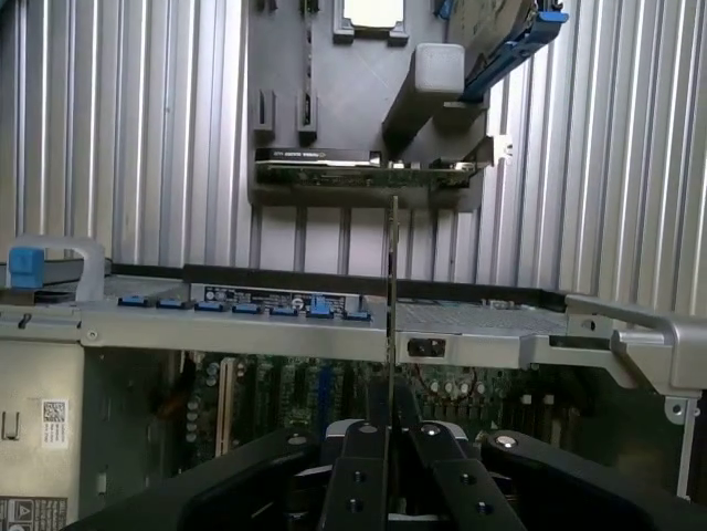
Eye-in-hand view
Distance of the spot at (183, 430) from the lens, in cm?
36.8cm
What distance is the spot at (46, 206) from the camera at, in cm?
36.6cm
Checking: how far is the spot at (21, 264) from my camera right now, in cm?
21.4cm
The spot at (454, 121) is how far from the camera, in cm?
37.0cm
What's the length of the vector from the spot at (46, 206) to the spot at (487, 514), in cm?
41.8cm
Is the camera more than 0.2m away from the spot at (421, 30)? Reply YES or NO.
YES
